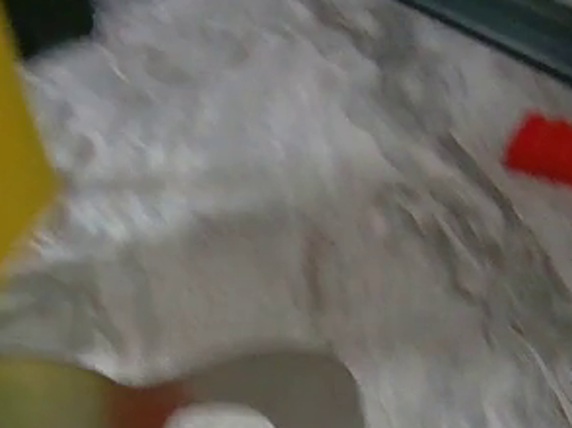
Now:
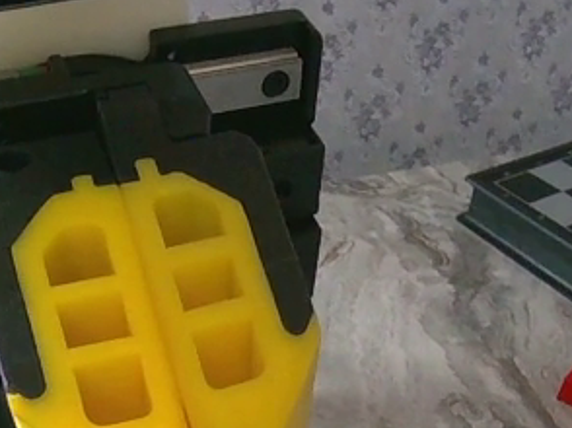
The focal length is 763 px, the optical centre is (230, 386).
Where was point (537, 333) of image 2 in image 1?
[475, 100]
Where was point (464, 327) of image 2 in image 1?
[393, 109]
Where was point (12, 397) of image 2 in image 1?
moved
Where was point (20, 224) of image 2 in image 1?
moved
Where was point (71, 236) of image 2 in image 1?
out of view
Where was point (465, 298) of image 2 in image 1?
[393, 77]
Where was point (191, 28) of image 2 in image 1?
moved
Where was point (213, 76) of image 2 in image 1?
out of view
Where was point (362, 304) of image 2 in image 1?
[279, 103]
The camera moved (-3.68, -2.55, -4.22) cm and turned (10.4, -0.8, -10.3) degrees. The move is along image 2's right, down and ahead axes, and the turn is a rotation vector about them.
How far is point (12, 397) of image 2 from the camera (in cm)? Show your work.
In image 1: it moved, so can't triangulate
Estimated depth ~ 11.4 cm
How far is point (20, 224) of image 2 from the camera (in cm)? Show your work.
In image 1: it moved, so can't triangulate
Estimated depth ~ 12.5 cm
